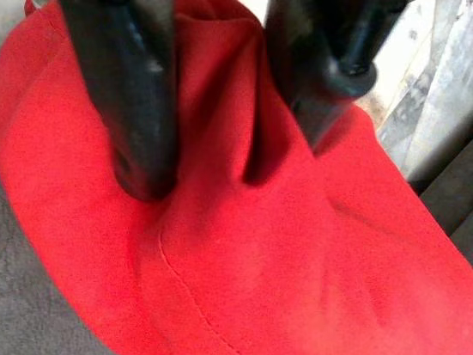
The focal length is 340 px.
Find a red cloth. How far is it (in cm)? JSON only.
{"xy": [293, 277], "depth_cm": 7.2}
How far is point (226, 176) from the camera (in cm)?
6.2
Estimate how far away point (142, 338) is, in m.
0.104
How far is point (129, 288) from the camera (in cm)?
9.9
